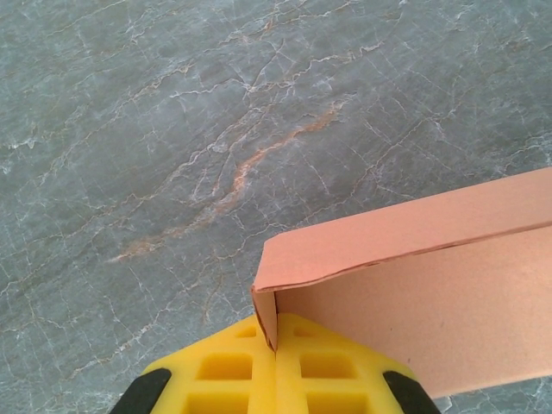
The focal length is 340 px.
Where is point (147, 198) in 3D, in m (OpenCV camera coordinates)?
(-0.082, -0.006, 0.224)

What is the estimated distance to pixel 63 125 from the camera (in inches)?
9.81

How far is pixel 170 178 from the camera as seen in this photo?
0.225 metres

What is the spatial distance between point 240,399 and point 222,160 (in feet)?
0.588

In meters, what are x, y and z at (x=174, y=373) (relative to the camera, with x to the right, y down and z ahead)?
(-0.018, 0.031, 0.063)

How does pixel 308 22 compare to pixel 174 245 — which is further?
pixel 308 22

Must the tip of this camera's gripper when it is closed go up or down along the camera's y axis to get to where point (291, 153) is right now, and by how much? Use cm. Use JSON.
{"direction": "up", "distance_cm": 6.9}

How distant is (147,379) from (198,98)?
0.210 meters

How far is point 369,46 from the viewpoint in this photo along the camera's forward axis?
0.756 ft

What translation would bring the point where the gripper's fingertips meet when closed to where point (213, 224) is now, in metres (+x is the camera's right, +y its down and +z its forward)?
(-0.038, -0.024, 0.119)

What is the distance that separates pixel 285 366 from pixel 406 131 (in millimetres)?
185

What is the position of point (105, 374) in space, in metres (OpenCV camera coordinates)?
(-0.098, 0.098, 0.198)

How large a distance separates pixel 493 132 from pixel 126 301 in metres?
0.247

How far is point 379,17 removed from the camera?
0.771ft

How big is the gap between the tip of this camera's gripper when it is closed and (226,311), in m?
0.111

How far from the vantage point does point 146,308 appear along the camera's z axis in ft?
0.672

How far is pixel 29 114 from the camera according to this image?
0.256 metres

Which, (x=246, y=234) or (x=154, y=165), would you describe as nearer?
(x=246, y=234)

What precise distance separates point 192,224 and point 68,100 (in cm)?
14.4

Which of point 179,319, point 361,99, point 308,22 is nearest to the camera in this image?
point 179,319

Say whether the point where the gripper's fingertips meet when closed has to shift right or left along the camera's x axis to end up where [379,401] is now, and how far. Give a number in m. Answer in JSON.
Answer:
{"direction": "right", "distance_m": 0.016}

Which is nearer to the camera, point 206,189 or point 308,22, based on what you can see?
point 206,189

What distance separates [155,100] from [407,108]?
6.80 inches

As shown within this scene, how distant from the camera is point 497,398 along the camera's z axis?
0.553 ft

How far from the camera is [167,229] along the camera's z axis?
216mm

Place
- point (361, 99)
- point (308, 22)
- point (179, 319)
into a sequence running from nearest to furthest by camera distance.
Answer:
1. point (179, 319)
2. point (361, 99)
3. point (308, 22)

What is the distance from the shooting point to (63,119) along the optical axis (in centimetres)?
25.0
